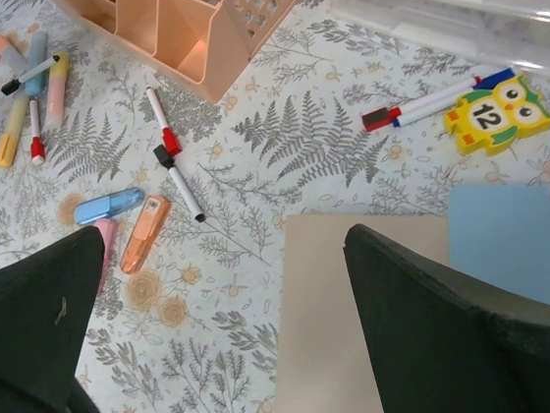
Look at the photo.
- side shift to align with the owl toy at (498, 115): Right 9 inches.
